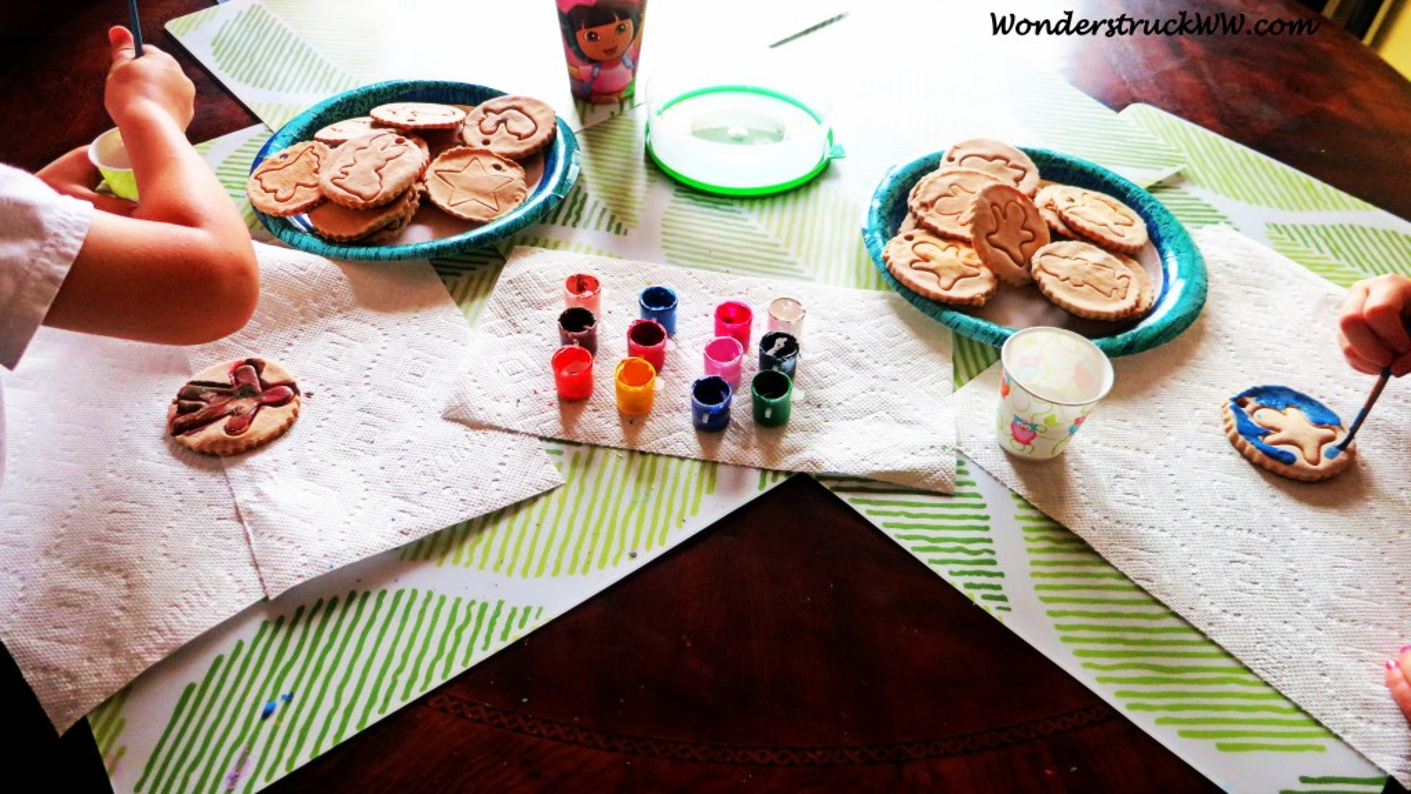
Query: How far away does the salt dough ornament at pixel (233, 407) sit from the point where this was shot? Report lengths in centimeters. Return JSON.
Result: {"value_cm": 59.4}
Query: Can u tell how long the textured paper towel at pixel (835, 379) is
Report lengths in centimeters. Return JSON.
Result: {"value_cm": 26.9}
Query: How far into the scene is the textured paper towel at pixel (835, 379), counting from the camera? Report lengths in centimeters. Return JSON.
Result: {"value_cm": 63.8}
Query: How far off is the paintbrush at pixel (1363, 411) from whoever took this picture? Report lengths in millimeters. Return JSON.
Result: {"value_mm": 578}
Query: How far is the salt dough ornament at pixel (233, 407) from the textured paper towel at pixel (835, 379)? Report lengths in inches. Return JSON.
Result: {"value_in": 12.8}
